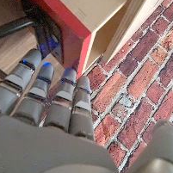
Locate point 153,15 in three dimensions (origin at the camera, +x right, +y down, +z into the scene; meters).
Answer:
(0.309, -0.302, 0.884)

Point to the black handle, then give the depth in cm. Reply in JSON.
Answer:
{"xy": [6, 30], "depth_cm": 13.6}

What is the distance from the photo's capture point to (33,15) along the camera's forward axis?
14.6 centimetres

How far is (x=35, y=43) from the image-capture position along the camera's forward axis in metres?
0.302

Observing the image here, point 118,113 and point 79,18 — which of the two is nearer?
point 79,18

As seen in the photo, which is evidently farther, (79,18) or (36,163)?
(79,18)

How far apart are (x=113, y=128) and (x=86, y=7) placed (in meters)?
0.562

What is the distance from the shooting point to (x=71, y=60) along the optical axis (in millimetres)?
159

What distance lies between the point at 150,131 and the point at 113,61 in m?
0.272

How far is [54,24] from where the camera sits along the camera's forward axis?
13.9 centimetres

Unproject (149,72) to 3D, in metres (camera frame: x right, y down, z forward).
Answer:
(0.253, -0.052, 0.777)

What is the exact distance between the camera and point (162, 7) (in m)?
0.914

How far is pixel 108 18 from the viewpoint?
0.133 metres

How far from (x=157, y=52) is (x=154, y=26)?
0.124m

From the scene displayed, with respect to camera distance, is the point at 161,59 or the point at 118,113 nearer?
the point at 118,113

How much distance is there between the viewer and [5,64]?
27.2 centimetres

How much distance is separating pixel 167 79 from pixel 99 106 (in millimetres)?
323

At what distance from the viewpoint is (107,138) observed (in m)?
0.638
